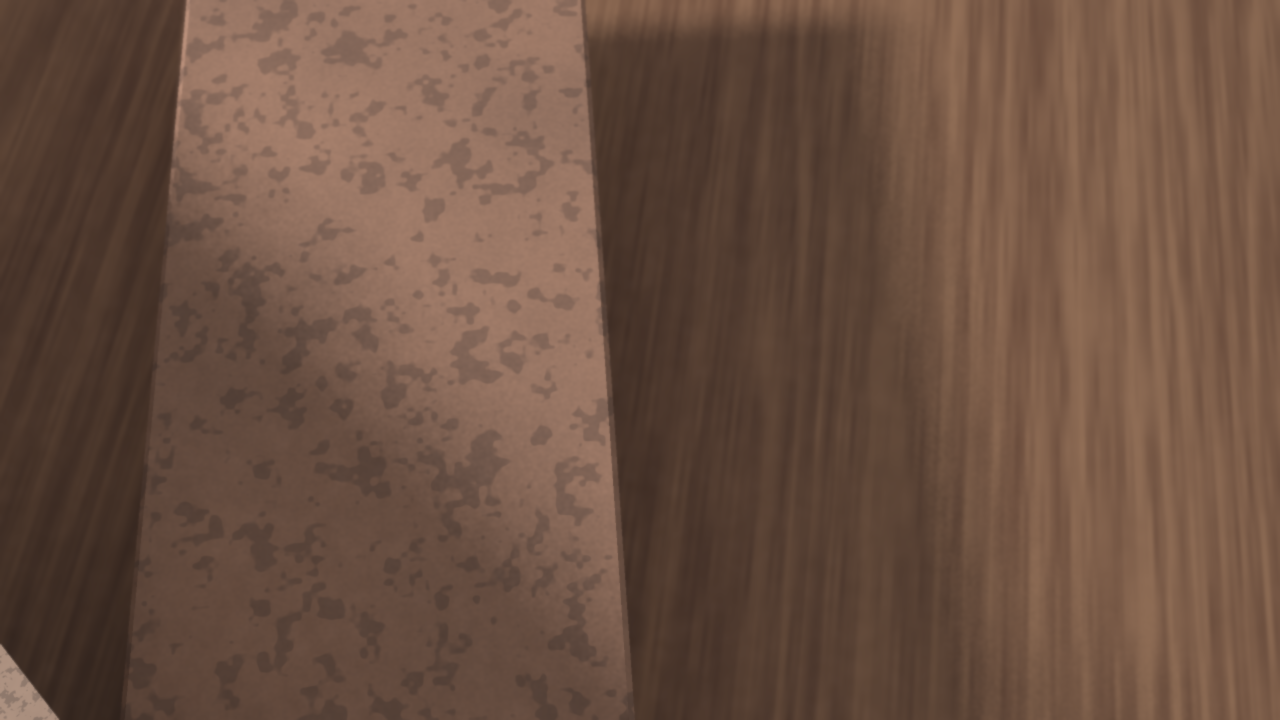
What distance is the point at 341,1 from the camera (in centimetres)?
29.3

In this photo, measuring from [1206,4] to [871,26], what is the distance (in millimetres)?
65

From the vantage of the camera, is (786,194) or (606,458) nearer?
(606,458)

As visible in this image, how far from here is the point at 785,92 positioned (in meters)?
0.32

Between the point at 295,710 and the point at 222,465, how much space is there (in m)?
0.04

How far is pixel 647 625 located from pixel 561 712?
4.1 cm

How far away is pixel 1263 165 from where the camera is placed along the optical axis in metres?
0.32

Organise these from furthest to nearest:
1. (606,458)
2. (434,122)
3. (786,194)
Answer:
1. (786,194)
2. (434,122)
3. (606,458)

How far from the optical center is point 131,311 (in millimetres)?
296

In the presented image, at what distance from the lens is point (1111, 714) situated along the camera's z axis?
0.26 meters

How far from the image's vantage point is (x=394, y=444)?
0.25 m

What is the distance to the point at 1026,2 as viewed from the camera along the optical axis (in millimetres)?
336

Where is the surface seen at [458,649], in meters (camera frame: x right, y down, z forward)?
(-0.024, 0.038, 0.232)

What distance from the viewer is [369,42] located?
28.8cm

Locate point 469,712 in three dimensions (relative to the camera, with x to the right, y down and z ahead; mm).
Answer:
(-22, 46, 228)

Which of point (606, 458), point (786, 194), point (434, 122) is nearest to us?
point (606, 458)

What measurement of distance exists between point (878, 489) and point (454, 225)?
0.08 m

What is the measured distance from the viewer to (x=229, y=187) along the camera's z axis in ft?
0.89

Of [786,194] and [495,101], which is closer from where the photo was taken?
[495,101]

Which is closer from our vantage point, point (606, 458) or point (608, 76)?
point (606, 458)

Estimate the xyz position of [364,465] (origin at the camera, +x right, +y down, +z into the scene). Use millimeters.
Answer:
(-39, 15, 247)

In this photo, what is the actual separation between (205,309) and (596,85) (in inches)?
3.75
